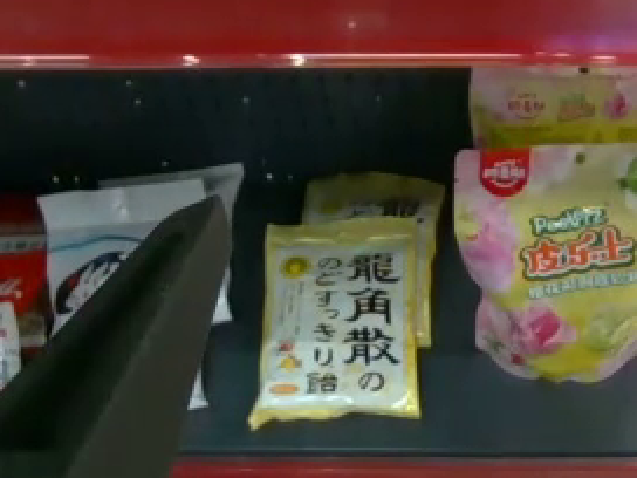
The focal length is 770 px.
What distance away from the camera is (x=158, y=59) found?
11.67 inches

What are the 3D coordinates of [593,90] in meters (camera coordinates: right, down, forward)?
(0.212, -0.115, 0.573)

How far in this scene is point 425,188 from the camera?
699 millimetres

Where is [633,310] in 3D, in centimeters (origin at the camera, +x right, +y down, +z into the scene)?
(24.5, 5.6, 57.1)

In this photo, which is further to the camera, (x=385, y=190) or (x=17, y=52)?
(x=385, y=190)

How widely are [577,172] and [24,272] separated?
0.46 m

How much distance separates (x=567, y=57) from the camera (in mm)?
276

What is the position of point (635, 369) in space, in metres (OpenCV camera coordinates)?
(0.269, 0.111, 0.622)

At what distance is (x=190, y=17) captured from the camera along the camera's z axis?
290 mm

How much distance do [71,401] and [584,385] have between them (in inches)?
23.26

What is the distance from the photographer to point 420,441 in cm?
59.7

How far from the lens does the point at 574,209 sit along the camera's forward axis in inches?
20.38

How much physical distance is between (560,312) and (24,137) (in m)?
0.52

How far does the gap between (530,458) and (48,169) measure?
0.53m

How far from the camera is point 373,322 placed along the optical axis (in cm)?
64.5

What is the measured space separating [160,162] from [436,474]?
39.2cm

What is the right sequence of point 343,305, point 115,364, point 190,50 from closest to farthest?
point 115,364 < point 190,50 < point 343,305

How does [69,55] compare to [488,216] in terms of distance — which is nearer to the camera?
[69,55]

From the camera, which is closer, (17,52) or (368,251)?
(17,52)

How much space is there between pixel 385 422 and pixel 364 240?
15.6 cm

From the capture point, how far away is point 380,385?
61.2 centimetres

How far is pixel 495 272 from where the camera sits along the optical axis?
21.81 inches

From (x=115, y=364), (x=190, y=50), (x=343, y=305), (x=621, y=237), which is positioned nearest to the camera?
(x=115, y=364)
